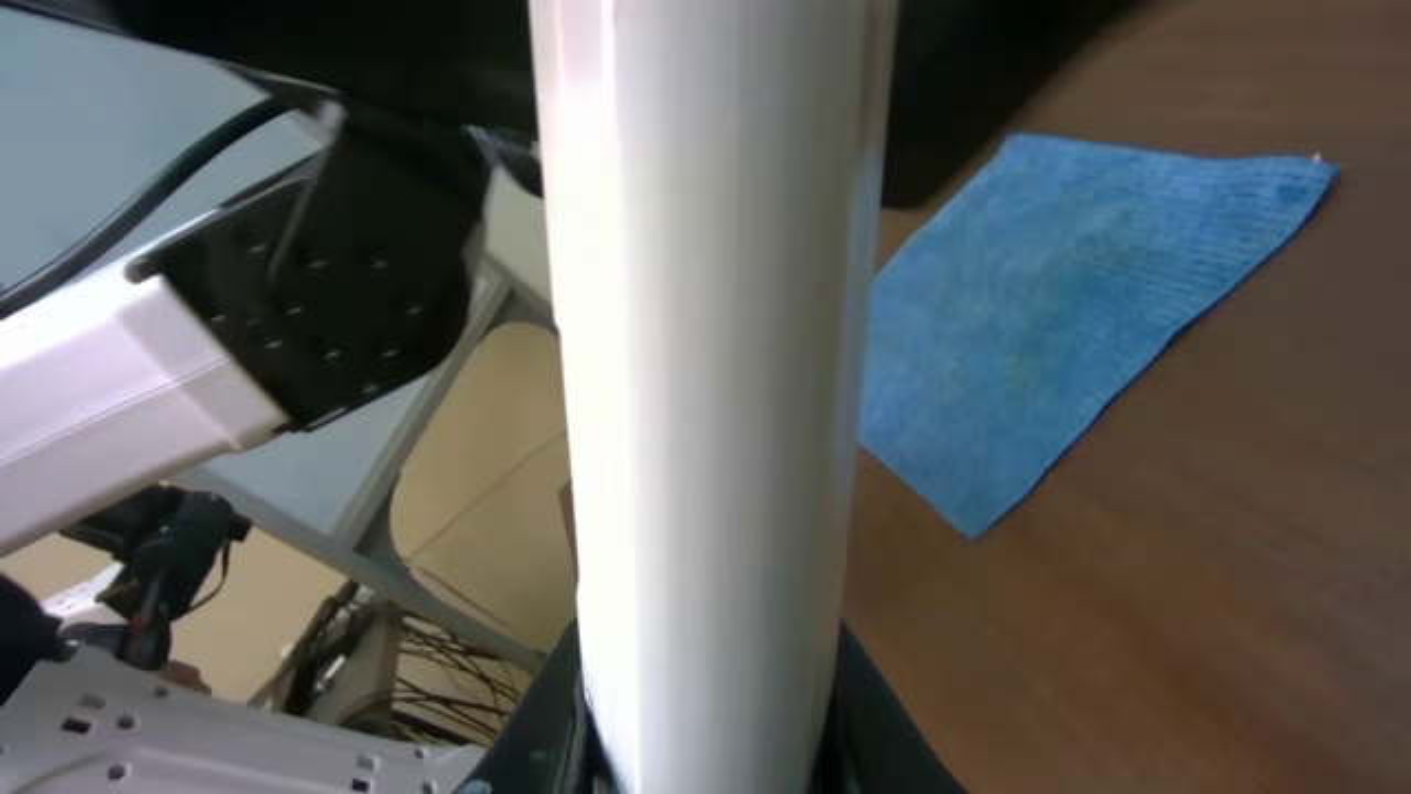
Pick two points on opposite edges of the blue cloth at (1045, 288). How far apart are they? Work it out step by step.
Physical span: about 30.4 cm
Edges: (877, 453), (1183, 154)
Span in pixels = sqrt((1183 - 877)^2 + (453 - 154)^2) = 428 px
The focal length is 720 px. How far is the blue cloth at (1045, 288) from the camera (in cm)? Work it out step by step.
Distance from the camera = focal length * physical span / span in pixels = 720 * 30.4 / 428 = 51.1 cm
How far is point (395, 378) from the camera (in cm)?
20.5
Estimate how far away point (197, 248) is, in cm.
19.1
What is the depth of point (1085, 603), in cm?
38.0
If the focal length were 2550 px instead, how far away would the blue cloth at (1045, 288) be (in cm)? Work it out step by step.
Distance from the camera = focal length * physical span / span in pixels = 2550 * 30.4 / 428 = 181.1 cm
